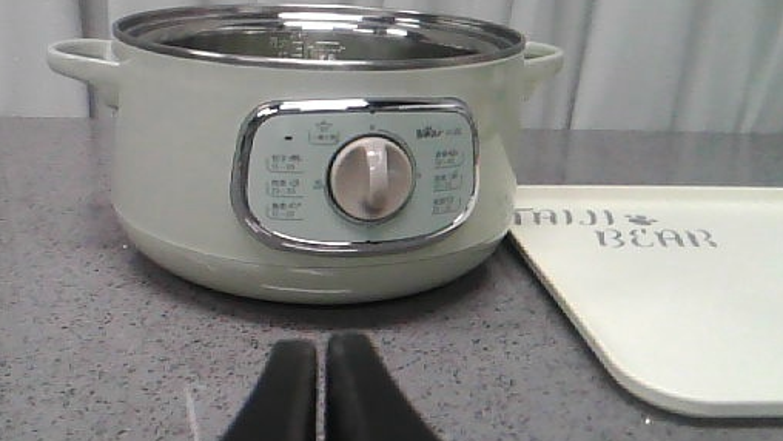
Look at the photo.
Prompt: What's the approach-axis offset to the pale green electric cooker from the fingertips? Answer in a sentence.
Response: Looking down the gripper's axis, the fingertips are behind the pale green electric cooker by 23.1 centimetres.

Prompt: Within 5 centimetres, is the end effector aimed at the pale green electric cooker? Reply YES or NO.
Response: YES

